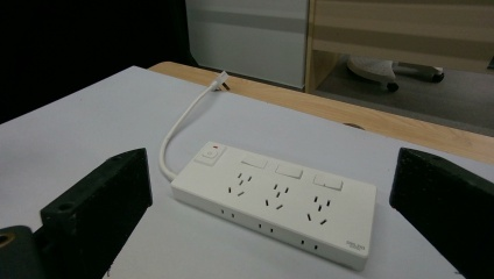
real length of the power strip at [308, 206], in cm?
20.8 centimetres
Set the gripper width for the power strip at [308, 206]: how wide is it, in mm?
87 millimetres
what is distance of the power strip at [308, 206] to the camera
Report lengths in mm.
253 millimetres
